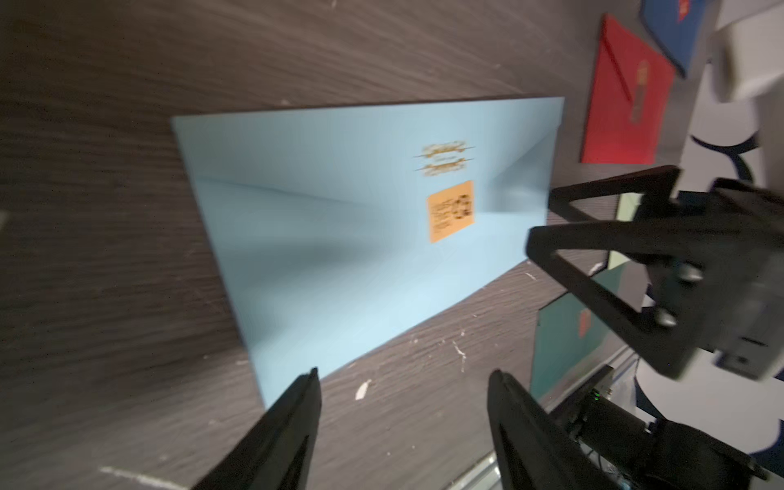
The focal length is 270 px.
1. Going straight to the blue envelope at pixel (368, 211) from the red envelope at pixel (635, 74), does the wrist move toward the image's right or left side?
Left.
2. Would a sideways shift to the camera's left take the gripper toward or away from the red envelope at pixel (635, 74)?
Away from.
3. If a sonar at the camera pinged, whose echo would come back first, the red envelope at pixel (635, 74) or the blue envelope at pixel (368, 211)?
The blue envelope.
4. If both were the same real size, which would look bigger in the photo: the red envelope at pixel (635, 74) or the blue envelope at pixel (368, 211)?
The blue envelope.
